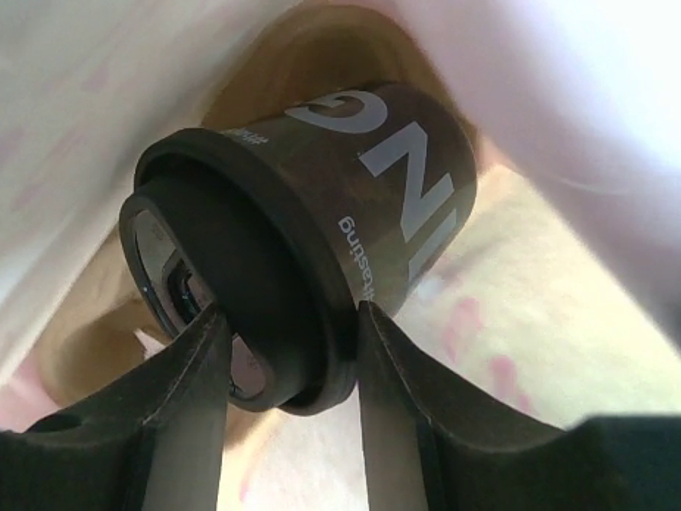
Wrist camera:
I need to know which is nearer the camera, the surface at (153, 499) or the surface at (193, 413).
the surface at (153, 499)

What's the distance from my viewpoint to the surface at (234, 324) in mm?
roughly 137 millimetres

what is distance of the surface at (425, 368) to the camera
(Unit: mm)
roughly 99 millimetres

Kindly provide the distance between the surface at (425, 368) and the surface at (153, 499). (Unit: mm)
roughly 50 millimetres

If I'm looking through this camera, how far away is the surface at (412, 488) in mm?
roughly 74 millimetres

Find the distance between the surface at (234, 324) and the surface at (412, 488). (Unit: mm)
roughly 73 millimetres

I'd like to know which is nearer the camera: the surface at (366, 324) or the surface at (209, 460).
the surface at (209, 460)

